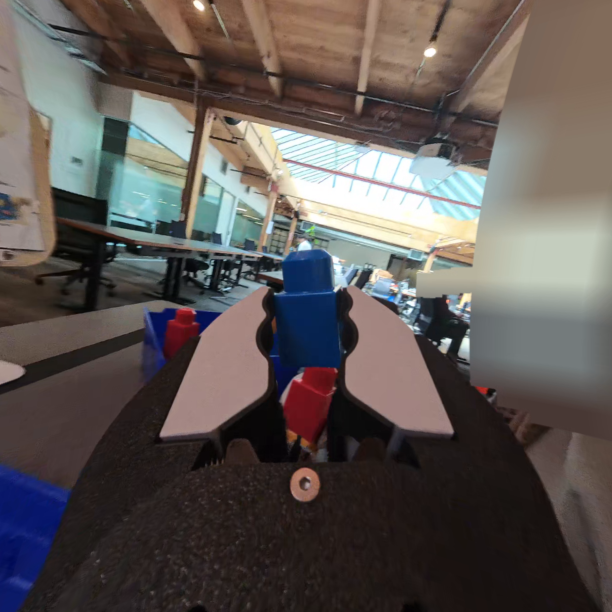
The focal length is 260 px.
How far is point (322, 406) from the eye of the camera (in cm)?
19.5

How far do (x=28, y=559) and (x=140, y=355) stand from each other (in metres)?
0.391

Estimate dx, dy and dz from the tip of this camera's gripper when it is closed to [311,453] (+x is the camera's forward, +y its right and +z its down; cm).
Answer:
(5.8, 0.4, 12.5)

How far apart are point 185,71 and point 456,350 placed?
612.2cm

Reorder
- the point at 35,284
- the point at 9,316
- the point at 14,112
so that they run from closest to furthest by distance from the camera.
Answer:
1. the point at 14,112
2. the point at 9,316
3. the point at 35,284

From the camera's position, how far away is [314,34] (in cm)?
300.4

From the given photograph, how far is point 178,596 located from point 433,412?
0.061 metres

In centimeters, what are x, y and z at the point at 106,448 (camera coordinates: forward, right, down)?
(6.0, -4.7, 3.3)

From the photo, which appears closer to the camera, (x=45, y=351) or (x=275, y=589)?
(x=275, y=589)

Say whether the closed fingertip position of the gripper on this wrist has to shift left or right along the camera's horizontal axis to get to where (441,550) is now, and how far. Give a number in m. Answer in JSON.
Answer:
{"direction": "right", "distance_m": 0.022}

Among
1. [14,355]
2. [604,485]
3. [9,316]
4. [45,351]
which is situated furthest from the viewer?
[9,316]

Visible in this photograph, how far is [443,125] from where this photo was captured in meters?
3.585

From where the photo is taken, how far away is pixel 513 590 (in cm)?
3.8

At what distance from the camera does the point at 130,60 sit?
4.124 metres

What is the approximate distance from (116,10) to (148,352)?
5.547m

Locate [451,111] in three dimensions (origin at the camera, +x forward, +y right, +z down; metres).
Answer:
(3.382, 1.913, -2.563)

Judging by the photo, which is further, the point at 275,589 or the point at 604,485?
the point at 604,485

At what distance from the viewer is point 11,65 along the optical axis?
33.3 cm

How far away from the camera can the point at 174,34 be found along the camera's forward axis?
3.255 metres

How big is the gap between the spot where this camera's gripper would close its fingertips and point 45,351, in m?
0.518

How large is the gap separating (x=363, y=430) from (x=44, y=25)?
5.754 meters

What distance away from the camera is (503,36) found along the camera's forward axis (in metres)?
2.339

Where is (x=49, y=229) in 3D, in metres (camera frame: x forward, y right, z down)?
(0.385, -0.384, -0.115)

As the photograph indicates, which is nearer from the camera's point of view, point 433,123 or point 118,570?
point 118,570

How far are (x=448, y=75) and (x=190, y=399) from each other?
444.2 cm

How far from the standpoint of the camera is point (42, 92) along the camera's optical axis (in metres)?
3.645

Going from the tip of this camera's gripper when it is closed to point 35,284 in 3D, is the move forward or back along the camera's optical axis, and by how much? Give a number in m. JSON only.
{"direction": "forward", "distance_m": 2.494}
